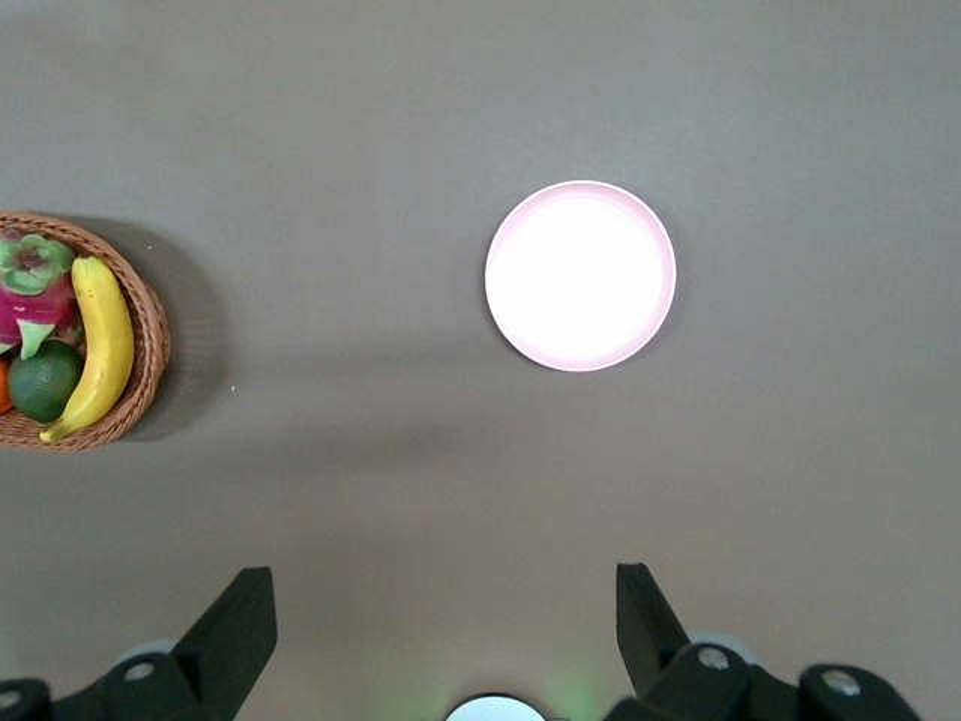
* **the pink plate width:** 8 inches
